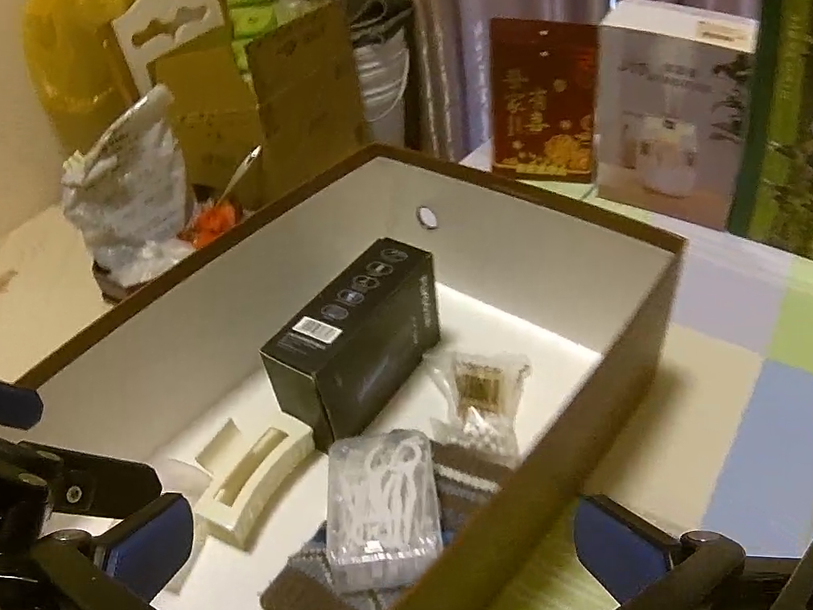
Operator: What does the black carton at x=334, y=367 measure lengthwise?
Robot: Somewhere around 13.1 cm.
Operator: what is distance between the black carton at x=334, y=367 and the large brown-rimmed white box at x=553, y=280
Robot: Approximately 16.5 cm.
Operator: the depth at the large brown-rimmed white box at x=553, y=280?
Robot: It's about 39.7 cm away.
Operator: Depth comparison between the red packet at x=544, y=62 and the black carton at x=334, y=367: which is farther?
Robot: The red packet is further away.
